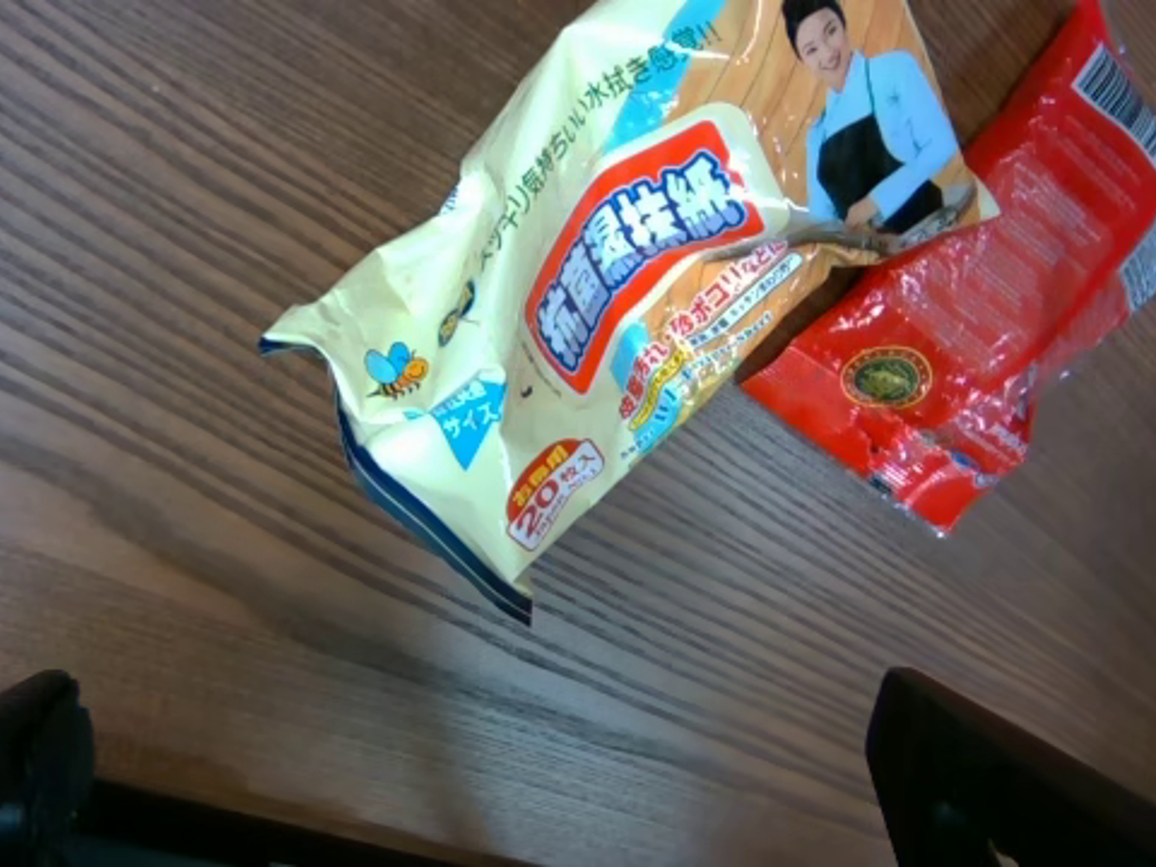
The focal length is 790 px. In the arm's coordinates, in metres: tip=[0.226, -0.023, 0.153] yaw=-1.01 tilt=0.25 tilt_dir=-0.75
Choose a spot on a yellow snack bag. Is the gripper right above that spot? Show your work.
Yellow snack bag: pixel (716, 155)
Going straight down, the gripper lands at: (365, 387)
Offset right in the image ≈ 0.097 m
Offset up in the image ≈ 0.057 m
Image right, in the arm's axes = (cos(yaw), sin(yaw)) = (cos(-1.01), sin(-1.01)) = (0.532, -0.847)
Image up, in the arm's axes = (-sin(yaw), cos(yaw)) = (0.847, 0.532)
Move = offset right × image right + offset up × image up = 0.097 × (0.532, -0.847) + 0.057 × (0.847, 0.532) = (0.100, -0.052) m
Goal = tip + move = (0.226, -0.023) + (0.100, -0.052) = (0.326, -0.075) m
Distance to move = √(0.100² + (-0.052)²) = 0.113 m
Lined up (within 0.02 m)? 0.113 ≥ 0.02, so no
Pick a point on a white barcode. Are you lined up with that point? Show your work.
White barcode: pixel (1101, 83)
Going straight down, the gripper lands at: (365, 387)
Offset right in the image ≈ 0.239 m
Offset up in the image ≈ 0.079 m
Image right, in the arm's axes = (cos(yaw), sin(yaw)) = (cos(-1.01), sin(-1.01)) = (0.532, -0.847)
Image up, in the arm's axes = (-sin(yaw), cos(yaw)) = (0.847, 0.532)
Move = offset right × image right + offset up × image up = 0.239 × (0.532, -0.847) + 0.079 × (0.847, 0.532) = (0.194, -0.160) m
Goal = tip + move = (0.226, -0.023) + (0.194, -0.160) = (0.420, -0.183) m
Distance to move = √(0.194² + (-0.160)²) = 0.251 m
Lined up (within 0.02 m)? 0.251 ≥ 0.02, so no
